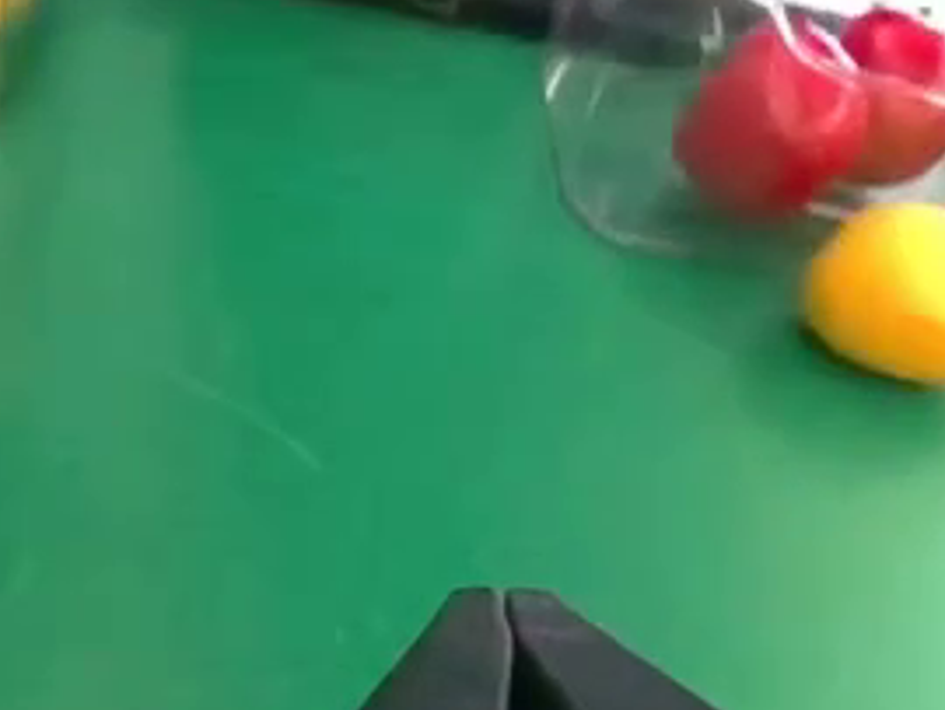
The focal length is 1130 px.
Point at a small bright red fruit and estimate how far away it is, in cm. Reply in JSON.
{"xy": [768, 141], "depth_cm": 38.9}
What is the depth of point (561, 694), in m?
0.081
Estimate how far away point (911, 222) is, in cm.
36.6
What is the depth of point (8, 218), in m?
0.335
